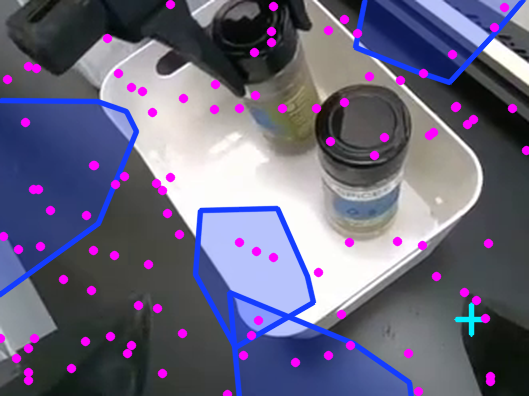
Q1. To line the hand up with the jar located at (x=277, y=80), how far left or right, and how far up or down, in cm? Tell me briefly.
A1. Adjust 0.2 cm to the left and 3.0 cm up.

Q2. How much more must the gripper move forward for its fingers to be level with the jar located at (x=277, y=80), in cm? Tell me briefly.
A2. The jar located at (x=277, y=80) is 19.6 cm ahead.

